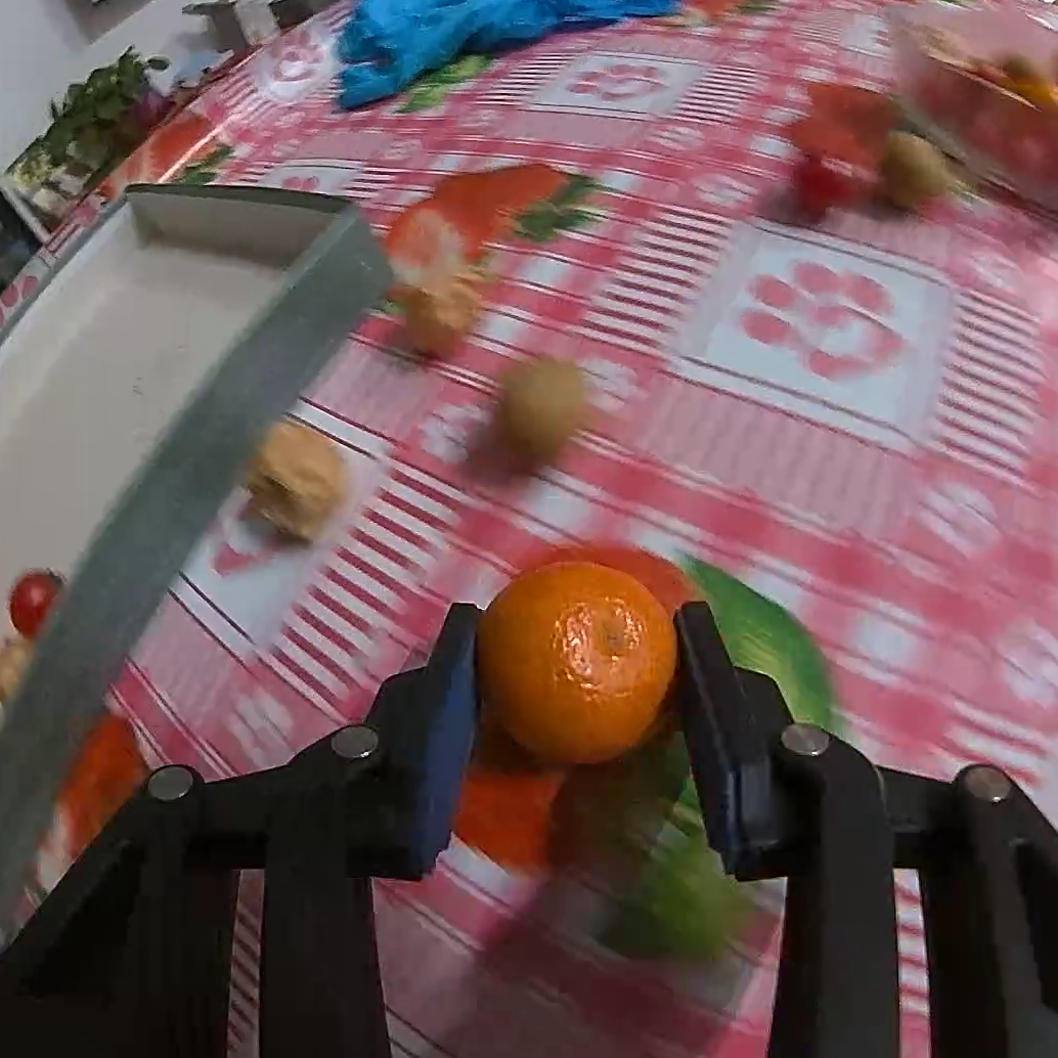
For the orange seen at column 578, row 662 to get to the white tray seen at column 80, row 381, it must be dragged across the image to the left.
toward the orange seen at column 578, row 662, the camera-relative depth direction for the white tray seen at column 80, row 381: closer
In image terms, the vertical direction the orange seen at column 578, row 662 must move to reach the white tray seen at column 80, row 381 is up.
